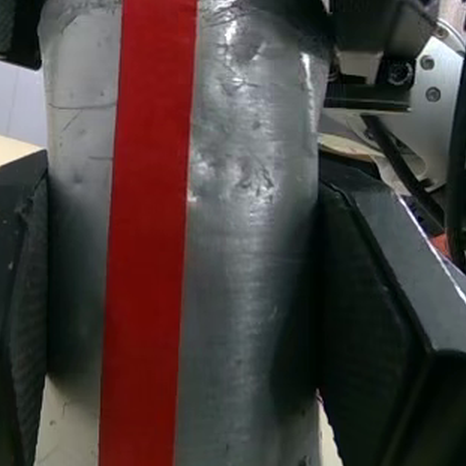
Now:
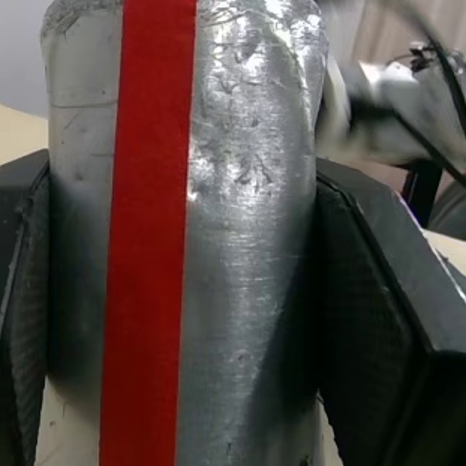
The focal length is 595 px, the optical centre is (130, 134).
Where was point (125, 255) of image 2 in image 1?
on the gripper
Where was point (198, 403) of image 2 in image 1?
moved
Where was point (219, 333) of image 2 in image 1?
moved
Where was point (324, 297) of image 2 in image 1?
on the gripper
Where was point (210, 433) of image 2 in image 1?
moved
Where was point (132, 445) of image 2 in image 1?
on the gripper
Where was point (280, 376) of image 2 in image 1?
on the gripper
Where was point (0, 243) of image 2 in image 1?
on the gripper
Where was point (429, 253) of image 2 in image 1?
on the gripper
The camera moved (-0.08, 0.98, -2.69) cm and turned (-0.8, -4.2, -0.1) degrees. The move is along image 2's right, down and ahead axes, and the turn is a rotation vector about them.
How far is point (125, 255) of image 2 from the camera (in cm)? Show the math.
In image 1: it moves with the camera, so can't triangulate
Estimated depth ≈ 7.1 cm
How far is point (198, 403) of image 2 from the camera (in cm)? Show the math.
In image 1: it moved, so can't triangulate
Estimated depth ≈ 6.9 cm
